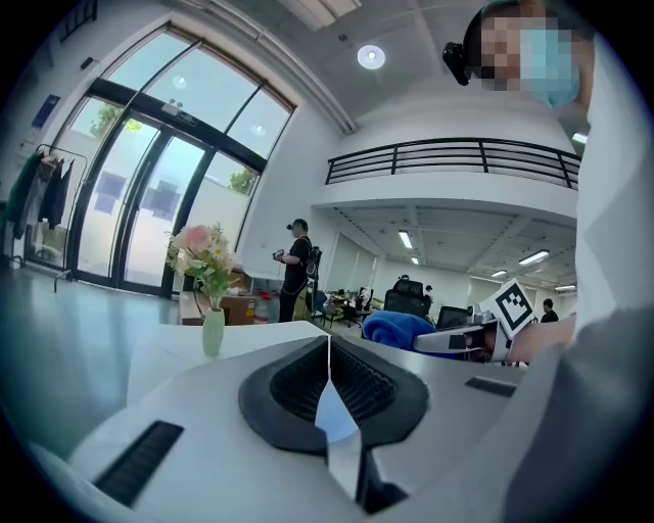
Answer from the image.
[request] Estimate how far from the lens the spot at pixel <213, 151> is. Answer in metres. Roughly is fine.
[reply] 1.8
[request] How far does the spot at pixel <434, 220> lie from the point of view of this shot in metres? Roughly is fine.
[reply] 2.7
[request] Not the pixel distance, the real one: how far is the spot at pixel <213, 151> from the spot at pixel <272, 195> in metres? Roughly is fine.
[reply] 1.2
[request] Give an estimate of the distance between the spot at pixel <284, 163> and the spot at pixel <434, 220>. Answer in metres. Roughly is fine.
[reply] 3.2
[request] Judging by depth only, is the spot at pixel <354, 287> nearer to the viewer than the spot at pixel <284, 163>?
[reply] no
[request] From the camera, how far is the spot at pixel <272, 195> in metres? Roughly is fine.
[reply] 2.5
